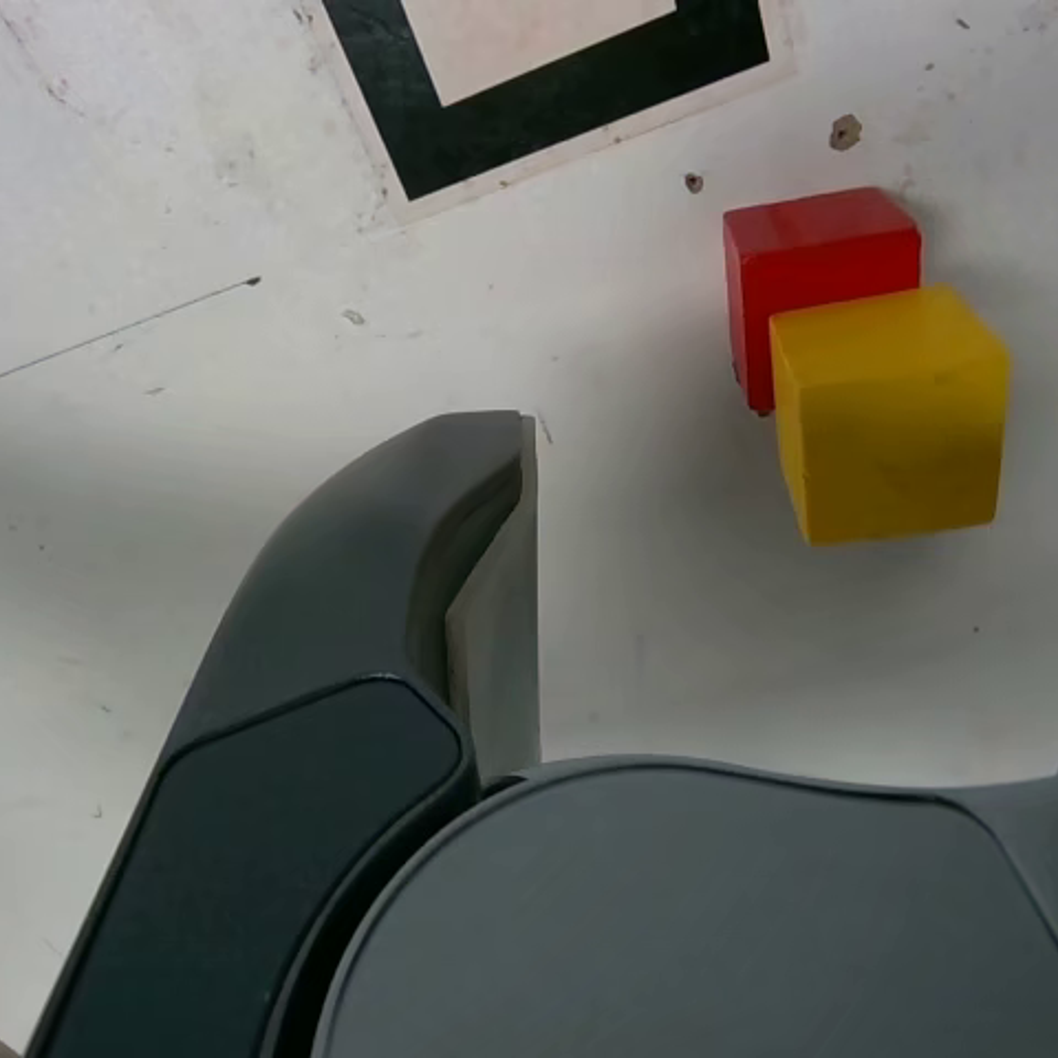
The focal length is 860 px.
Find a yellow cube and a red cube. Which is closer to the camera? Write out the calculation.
Yellow cube: at (891, 384), depth ≈ 17.0 cm
Red cube: at (847, 243), depth ≈ 19.3 cm
Compare the depths: 17.0 < 19.3
Closer: yellow cube
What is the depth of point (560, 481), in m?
0.280
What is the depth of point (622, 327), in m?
0.249
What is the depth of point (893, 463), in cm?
17.9
